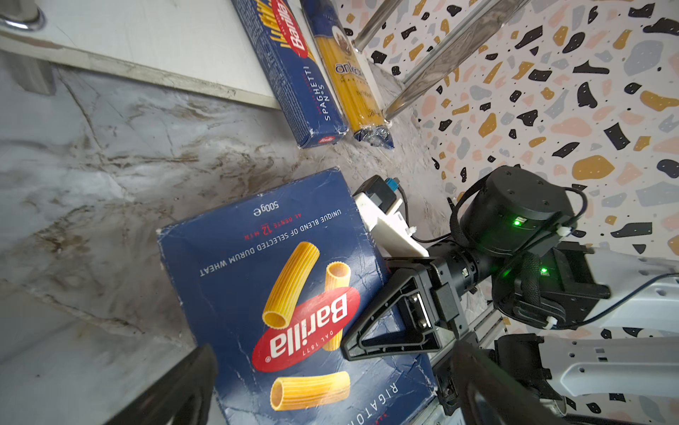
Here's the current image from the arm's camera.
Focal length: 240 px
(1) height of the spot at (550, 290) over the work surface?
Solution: It's 0.21m up.
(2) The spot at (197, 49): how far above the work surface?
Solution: Its height is 0.06m.
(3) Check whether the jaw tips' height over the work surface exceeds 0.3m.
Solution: No
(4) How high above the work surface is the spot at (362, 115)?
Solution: It's 0.08m up.
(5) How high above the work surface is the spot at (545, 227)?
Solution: Its height is 0.24m.
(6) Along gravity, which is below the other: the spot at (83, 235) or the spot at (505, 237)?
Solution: The spot at (83, 235) is lower.
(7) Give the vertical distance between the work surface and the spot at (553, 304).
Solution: It's 0.21m up.
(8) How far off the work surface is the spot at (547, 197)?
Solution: Its height is 0.24m.
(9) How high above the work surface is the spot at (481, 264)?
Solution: Its height is 0.18m.
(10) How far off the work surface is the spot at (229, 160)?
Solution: It's 0.00m up.
